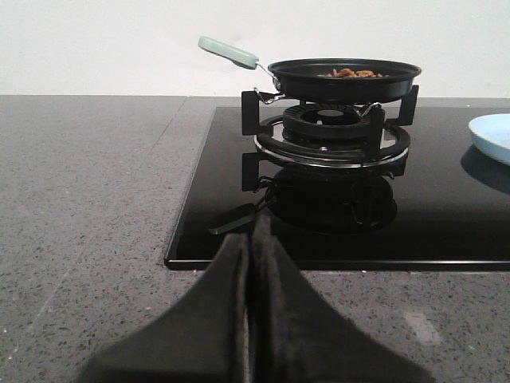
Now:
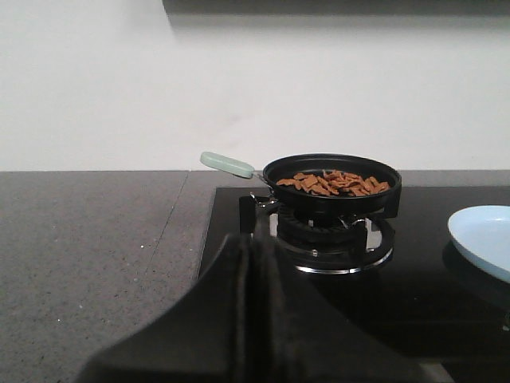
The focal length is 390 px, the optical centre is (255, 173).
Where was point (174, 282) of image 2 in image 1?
[170, 176]
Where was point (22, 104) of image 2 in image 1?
[8, 19]
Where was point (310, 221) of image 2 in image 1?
[318, 121]
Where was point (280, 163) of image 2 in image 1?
[286, 65]
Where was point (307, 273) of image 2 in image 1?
[314, 168]
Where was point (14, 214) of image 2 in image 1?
[0, 125]
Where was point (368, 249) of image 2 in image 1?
[382, 147]
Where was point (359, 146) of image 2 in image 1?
hidden
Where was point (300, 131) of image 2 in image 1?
[306, 52]
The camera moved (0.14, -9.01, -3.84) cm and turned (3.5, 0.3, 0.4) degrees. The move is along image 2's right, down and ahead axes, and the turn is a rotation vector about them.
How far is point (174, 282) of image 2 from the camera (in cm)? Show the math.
Match in image 1: (170, 176)
Lens distortion: small
With the camera's turn undone = (170, 176) rotated by (-3.5, -0.3, -0.4) degrees = (168, 200)
Disparity in y = 200 - 282 = -82 px
Pixels from centre = 200 - 173 = 27 px
Depth = (focal length * move down - pixels from centre * move ahead) / disparity = (390 * (-9.01) - 27 * (-3.84)) / (-82) = (-3513.9 - (-103.68)) / (-82) = -3410.22 / (-82) = 41.6 cm
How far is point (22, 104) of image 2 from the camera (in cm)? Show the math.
Match in image 1: (8, 19)
Lens distortion: small
With the camera's turn undone = (8, 19) rotated by (-3.5, -0.3, -0.4) degrees = (10, 47)
Disparity in y = 47 - 104 = -57 px
Pixels from centre = 47 - 173 = -126 px
Depth = (focal length * move down - pixels from centre * move ahead) / disparity = (390 * (-9.01) - (-126) * (-3.84)) / (-57) = (-3513.9 - 483.84) / (-57) = -3997.74 / (-57) = 70.1 cm
